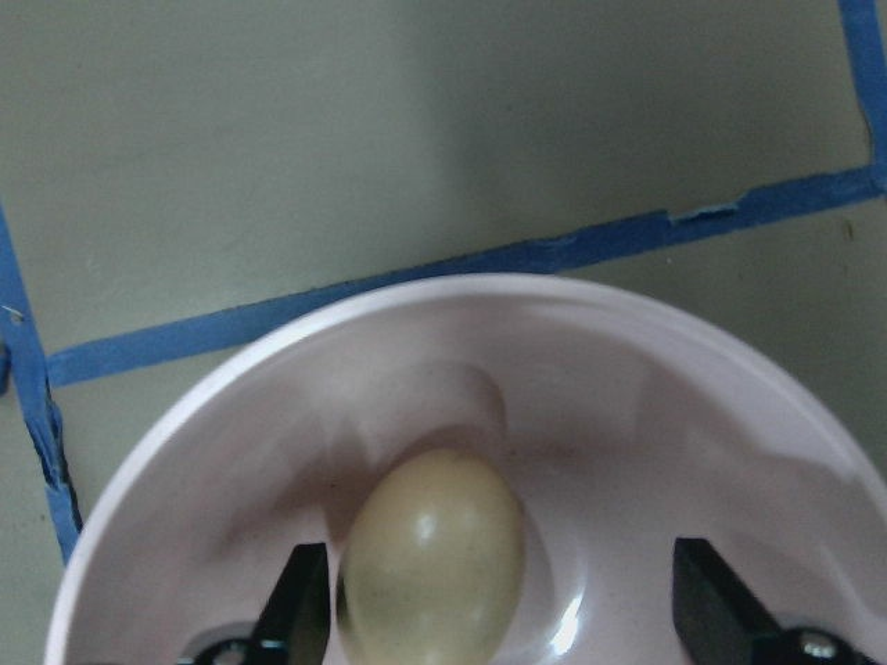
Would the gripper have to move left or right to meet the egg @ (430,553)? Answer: Left
